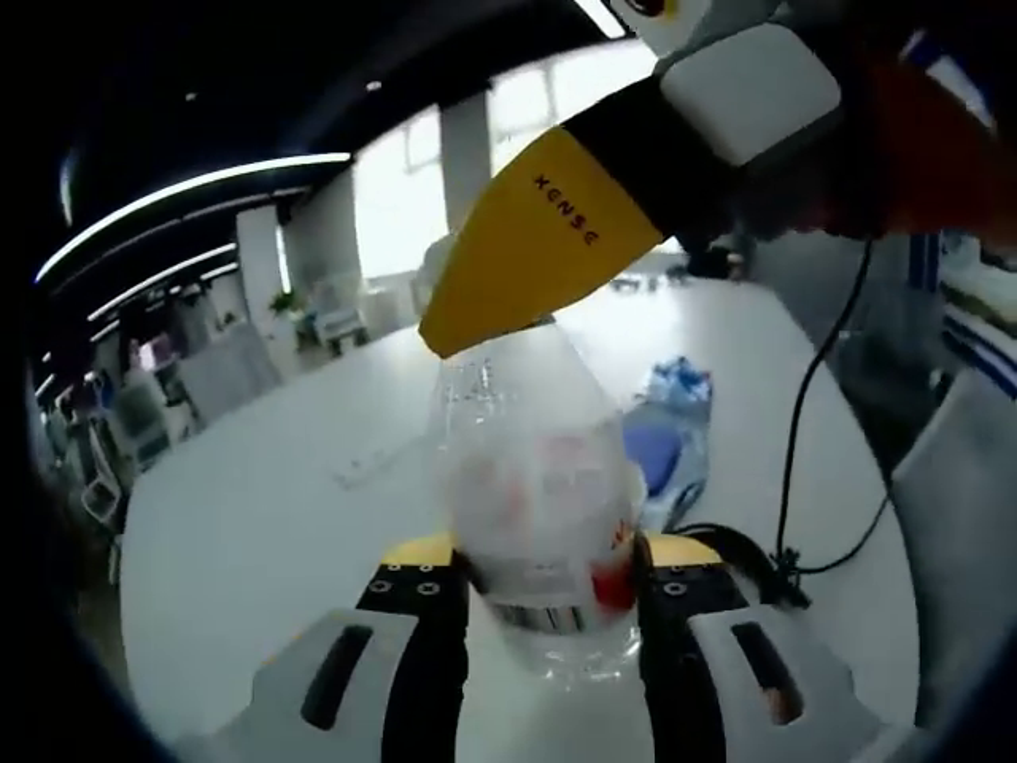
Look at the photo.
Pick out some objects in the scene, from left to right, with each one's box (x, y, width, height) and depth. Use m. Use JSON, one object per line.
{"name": "green potted plant", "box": [269, 289, 35, 31], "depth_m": 2.531}
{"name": "office chair", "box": [313, 275, 54, 79], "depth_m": 2.460}
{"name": "blue plastic package", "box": [623, 356, 90, 177], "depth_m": 0.357}

